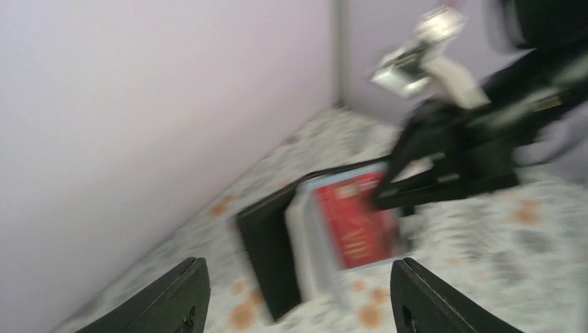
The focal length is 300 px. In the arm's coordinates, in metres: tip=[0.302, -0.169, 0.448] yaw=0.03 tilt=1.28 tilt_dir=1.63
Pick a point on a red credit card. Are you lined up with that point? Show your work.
Red credit card: at (362, 230)
Spot straight below the gripper: below the image
Offset right in the image ≈ 0.037 m
Offset up in the image ≈ 0.110 m
Image right, in the arm's axes = (cos(yaw), sin(yaw)) = (cos(0.03), sin(0.03)) = (1.000, 0.030)
Image up, in the arm's axes = (-sin(yaw), cos(yaw)) = (-0.030, 1.000)
Move = offset right · image right + offset up · image up = 0.037 · (1.000, 0.030) + 0.110 · (-0.030, 1.000) = (0.034, 0.111) m
New position = tip + move = (0.302, -0.169) + (0.034, 0.111) = (0.336, -0.058) m
Length of the move = √(0.034² + 0.111²) = 0.116 m
Lined up (within 0.02 m)? 0.116 ≥ 0.02, so no
